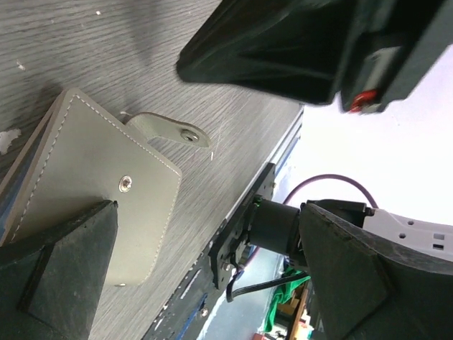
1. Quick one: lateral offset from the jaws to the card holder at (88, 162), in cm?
left 5.0 centimeters
